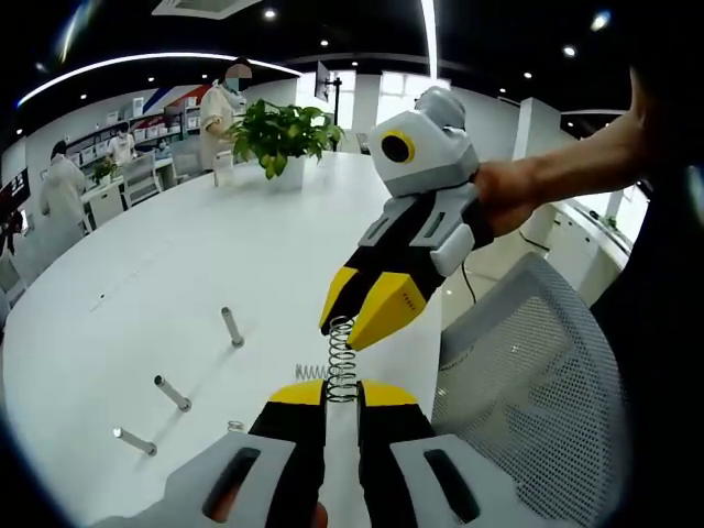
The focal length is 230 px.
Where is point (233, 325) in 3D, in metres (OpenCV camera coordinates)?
(-0.128, 0.058, 0.239)

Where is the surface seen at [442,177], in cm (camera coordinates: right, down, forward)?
(6.9, -6.9, 14.5)

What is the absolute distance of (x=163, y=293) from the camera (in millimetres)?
310

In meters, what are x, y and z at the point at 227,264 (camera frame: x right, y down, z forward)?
(-0.219, -0.018, 0.389)

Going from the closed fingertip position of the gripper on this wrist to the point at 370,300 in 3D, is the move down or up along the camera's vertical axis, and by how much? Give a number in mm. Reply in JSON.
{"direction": "up", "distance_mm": 44}

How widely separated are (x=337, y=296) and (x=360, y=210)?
53.4 cm

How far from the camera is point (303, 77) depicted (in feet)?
14.400

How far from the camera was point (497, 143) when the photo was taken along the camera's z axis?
373.5 cm

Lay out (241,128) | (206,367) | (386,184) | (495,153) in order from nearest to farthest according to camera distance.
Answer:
(386,184) → (206,367) → (241,128) → (495,153)

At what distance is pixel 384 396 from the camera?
0.287ft

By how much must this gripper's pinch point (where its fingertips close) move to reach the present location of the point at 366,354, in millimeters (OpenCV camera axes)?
(22, 38, 150)

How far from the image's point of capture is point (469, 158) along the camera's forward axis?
0.137m

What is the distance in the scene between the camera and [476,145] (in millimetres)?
3979

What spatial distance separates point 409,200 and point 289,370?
0.697 feet

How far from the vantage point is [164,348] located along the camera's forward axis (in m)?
0.229

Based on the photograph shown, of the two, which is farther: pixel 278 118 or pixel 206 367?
pixel 278 118

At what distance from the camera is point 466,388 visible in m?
0.240

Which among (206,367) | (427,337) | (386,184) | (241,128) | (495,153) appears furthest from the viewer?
(495,153)

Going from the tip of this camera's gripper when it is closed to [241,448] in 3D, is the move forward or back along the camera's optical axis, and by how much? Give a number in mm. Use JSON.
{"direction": "back", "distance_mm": 68}

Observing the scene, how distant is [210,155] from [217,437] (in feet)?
5.269

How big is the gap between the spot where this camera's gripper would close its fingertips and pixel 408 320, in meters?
0.048

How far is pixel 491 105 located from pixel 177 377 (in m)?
6.051

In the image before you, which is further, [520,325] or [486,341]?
[486,341]

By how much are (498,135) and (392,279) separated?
18.876 feet

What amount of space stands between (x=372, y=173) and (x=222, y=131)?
957 mm

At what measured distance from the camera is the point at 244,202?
2.156 feet
